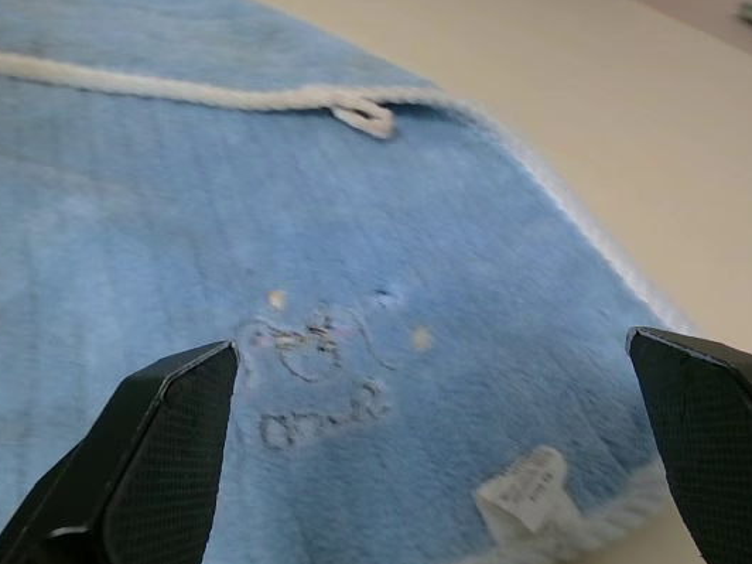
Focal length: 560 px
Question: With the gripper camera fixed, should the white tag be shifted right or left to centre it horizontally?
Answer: left

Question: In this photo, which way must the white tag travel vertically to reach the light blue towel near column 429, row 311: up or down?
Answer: up

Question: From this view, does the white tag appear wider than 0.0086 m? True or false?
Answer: true

